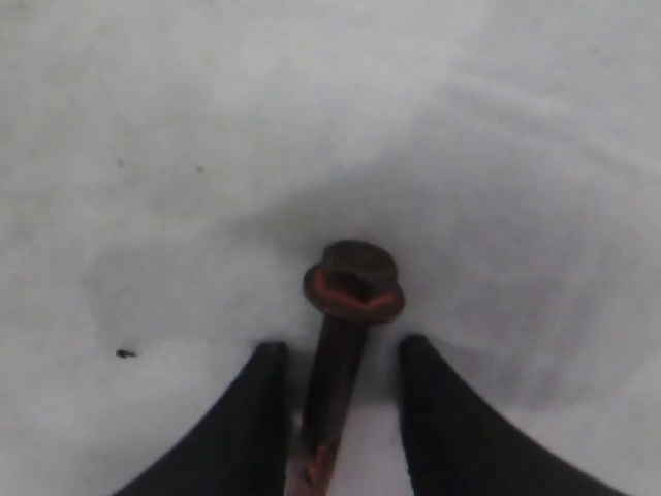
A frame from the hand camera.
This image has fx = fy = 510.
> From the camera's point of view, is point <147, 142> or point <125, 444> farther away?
point <125, 444>
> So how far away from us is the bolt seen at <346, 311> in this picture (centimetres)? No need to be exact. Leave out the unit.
9
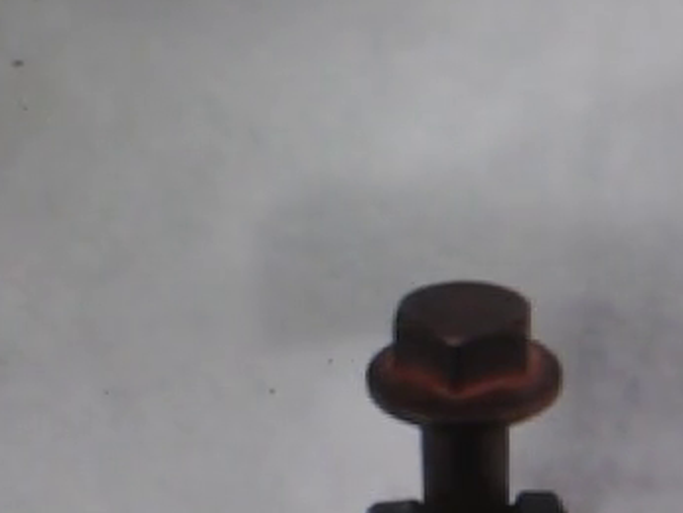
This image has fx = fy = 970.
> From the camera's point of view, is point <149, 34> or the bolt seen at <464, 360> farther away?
point <149, 34>
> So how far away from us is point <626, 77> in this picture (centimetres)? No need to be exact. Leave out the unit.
13
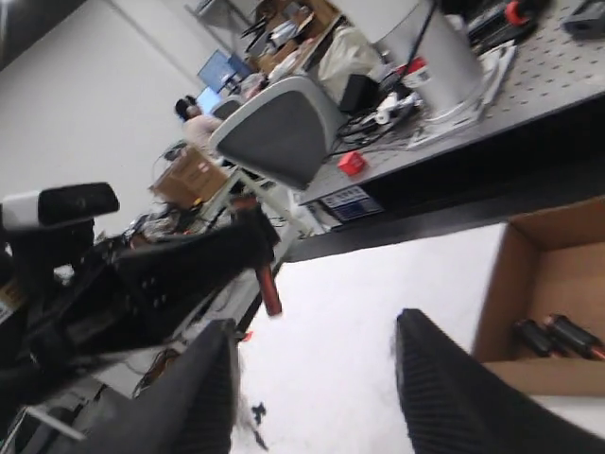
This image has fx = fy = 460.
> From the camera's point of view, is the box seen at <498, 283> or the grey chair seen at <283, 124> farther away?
grey chair
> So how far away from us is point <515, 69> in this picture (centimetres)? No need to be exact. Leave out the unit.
63
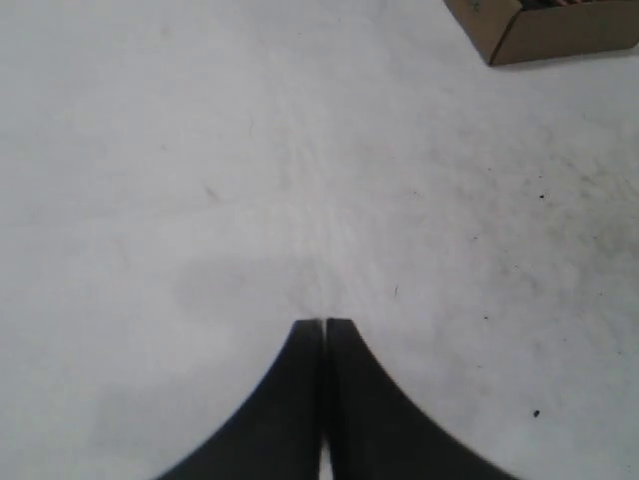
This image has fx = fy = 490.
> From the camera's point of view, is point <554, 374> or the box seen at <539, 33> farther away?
box seen at <539, 33>
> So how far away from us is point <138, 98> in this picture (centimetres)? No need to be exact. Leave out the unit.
33
